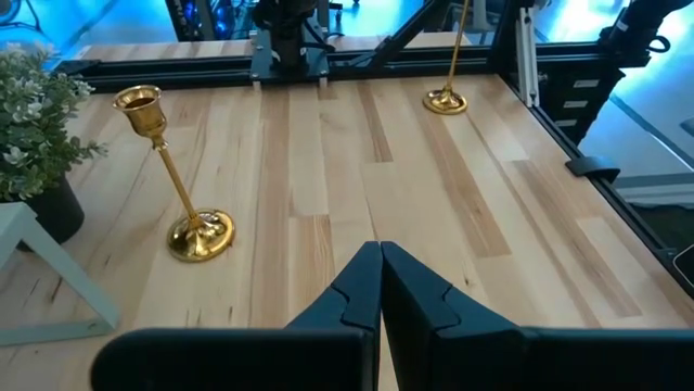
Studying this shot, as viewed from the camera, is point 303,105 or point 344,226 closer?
point 344,226

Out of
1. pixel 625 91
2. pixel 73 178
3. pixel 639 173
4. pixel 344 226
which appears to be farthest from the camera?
pixel 625 91

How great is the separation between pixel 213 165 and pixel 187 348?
465 mm

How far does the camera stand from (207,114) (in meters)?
0.555

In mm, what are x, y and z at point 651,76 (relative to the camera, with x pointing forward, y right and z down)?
(2358, 2055, -833)

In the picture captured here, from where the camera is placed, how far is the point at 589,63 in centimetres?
64.4

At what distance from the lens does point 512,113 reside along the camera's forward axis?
558 mm

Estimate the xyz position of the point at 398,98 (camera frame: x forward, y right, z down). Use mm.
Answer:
(592, 84, -170)

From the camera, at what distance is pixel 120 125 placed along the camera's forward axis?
53.5cm

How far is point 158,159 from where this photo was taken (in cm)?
47.7

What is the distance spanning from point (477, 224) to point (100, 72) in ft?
2.251

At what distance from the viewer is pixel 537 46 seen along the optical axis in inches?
25.82

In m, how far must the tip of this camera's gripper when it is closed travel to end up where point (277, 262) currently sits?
0.266

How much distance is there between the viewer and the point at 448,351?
53mm

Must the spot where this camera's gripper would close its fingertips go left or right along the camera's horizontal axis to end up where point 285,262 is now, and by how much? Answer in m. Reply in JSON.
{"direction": "left", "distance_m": 0.074}

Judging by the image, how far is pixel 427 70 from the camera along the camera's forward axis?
0.635m

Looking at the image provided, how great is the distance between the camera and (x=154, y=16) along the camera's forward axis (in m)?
3.182

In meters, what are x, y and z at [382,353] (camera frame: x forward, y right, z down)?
(0.293, 0.028, 0.129)

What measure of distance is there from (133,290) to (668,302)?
0.506 metres

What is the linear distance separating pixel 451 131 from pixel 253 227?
1.046 ft

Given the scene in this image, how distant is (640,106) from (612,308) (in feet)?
7.940

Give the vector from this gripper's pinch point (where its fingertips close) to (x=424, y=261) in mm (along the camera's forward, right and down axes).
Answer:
(249, 67, 44)

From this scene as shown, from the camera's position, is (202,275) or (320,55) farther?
(320,55)

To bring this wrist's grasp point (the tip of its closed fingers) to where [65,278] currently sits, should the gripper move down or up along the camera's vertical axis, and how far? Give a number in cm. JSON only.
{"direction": "down", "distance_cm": 3.8}

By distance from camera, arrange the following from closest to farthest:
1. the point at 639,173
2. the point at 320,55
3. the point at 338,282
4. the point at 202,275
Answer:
the point at 338,282
the point at 202,275
the point at 320,55
the point at 639,173

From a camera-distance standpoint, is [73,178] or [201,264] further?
[73,178]

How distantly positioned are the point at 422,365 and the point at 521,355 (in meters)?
0.034
